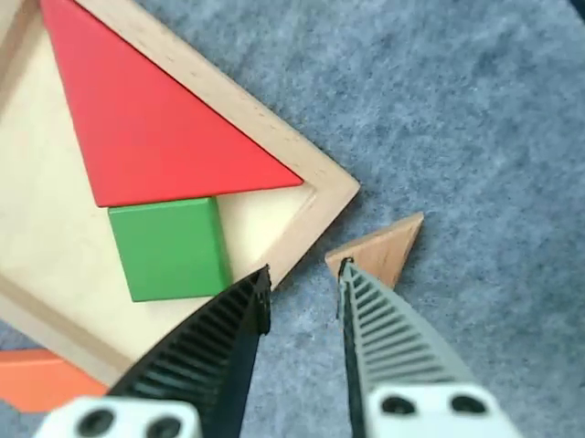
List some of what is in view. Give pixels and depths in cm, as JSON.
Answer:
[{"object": "large red triangle", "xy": [156, 119], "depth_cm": 12.6}, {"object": "green square", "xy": [169, 247], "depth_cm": 13.9}, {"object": "bare-wood triangle", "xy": [379, 251], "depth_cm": 13.3}, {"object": "square wooden tray", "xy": [315, 195], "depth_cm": 13.0}]

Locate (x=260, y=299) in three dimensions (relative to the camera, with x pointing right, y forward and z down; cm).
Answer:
(-0.9, 11.7, 2.3)

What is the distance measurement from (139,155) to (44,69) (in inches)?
1.62

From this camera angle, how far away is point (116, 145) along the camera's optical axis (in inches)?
5.07

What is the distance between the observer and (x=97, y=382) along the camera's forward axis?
6.32 inches

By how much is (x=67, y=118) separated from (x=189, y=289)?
6.9 cm

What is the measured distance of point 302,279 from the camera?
0.15m

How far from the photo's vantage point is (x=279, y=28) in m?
0.12

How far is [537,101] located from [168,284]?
132 mm

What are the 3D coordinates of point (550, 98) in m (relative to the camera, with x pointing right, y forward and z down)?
(0.077, 0.124, -0.036)

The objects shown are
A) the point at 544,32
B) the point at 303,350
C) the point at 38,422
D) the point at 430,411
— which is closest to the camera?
the point at 430,411

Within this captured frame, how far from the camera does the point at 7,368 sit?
16.2cm

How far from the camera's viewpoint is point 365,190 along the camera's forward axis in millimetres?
138

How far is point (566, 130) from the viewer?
4.99 inches

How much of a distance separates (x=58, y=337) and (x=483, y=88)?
171 millimetres

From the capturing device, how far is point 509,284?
14.4 cm

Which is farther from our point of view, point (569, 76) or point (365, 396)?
point (569, 76)

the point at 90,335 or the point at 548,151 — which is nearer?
the point at 548,151
